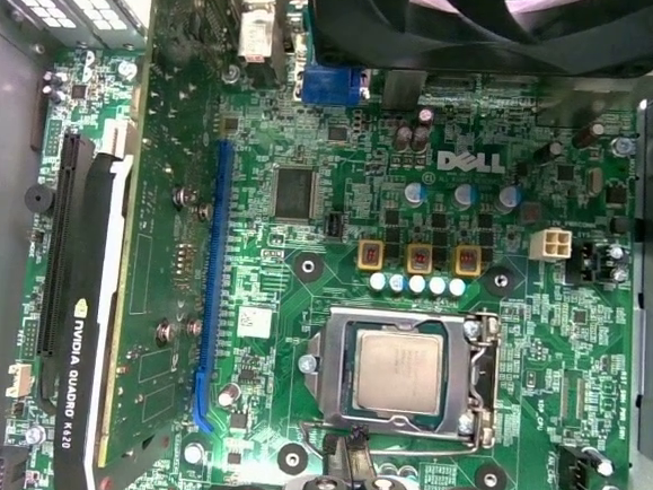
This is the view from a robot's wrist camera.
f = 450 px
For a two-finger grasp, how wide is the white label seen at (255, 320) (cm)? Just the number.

1.3

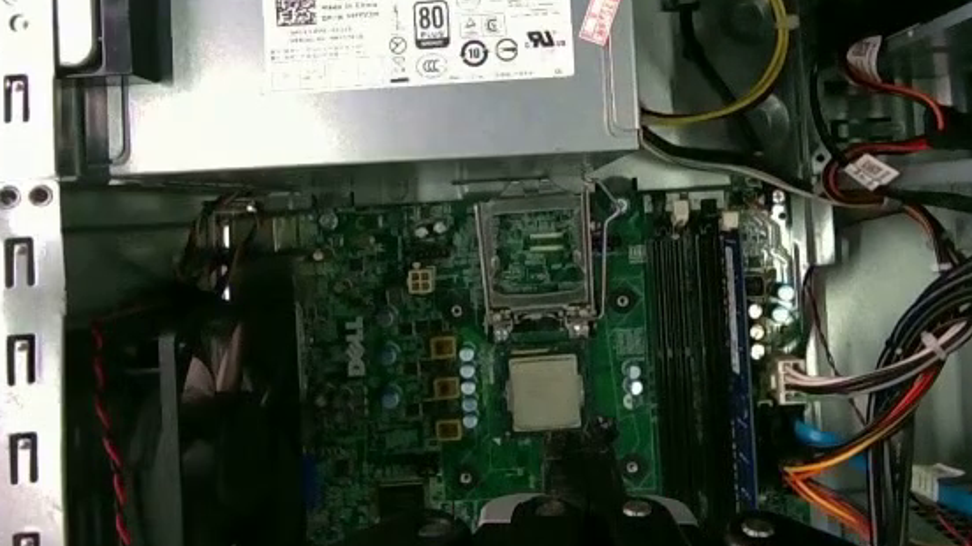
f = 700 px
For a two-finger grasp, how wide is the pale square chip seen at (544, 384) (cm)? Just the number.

3.2

